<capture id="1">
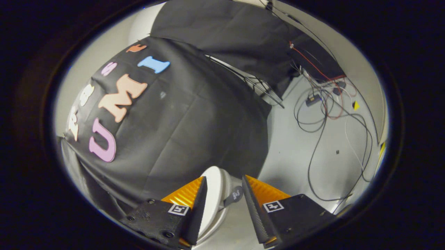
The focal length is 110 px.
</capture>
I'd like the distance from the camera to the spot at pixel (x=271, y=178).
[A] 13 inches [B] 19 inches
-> B
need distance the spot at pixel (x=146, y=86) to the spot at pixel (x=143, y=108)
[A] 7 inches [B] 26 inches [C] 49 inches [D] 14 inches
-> A
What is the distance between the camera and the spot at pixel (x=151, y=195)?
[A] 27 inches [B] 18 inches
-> B
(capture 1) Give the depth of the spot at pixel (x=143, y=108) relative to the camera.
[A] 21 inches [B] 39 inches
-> A
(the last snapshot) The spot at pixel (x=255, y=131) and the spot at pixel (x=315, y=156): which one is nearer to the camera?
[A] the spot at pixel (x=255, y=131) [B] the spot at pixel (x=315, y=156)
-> B
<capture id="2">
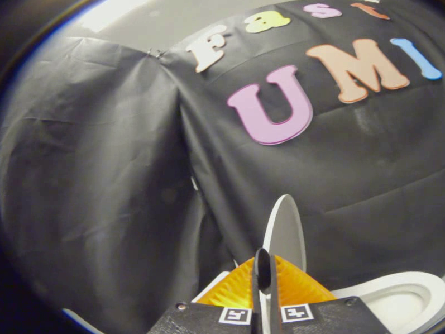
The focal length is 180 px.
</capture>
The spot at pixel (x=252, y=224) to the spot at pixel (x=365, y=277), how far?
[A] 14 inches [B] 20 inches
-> B
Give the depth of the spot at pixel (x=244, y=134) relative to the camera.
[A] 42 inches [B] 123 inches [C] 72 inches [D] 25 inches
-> D
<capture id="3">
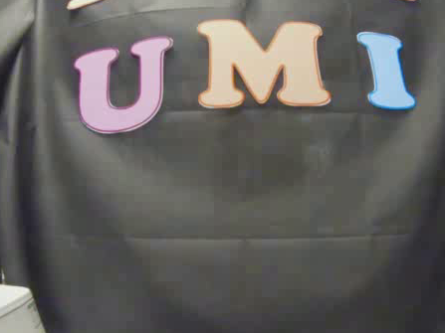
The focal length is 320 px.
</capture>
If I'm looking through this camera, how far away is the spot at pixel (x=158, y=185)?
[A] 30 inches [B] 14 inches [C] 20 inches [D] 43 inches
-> A
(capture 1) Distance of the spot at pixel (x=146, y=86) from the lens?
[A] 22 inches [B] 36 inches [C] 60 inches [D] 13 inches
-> A
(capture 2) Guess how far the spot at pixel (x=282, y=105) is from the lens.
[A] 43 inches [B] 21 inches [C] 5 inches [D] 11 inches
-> B
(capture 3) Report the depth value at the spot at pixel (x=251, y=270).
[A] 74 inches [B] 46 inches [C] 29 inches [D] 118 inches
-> C
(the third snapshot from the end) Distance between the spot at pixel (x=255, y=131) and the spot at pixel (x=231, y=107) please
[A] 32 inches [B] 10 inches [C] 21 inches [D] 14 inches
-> B
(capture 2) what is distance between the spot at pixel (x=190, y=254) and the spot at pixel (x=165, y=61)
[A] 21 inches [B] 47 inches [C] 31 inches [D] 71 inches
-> B
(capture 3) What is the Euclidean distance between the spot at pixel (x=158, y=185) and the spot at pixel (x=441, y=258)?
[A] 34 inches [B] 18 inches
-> A
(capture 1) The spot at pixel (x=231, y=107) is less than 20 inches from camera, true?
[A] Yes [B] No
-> B
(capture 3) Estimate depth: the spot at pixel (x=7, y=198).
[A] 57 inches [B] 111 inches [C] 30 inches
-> C
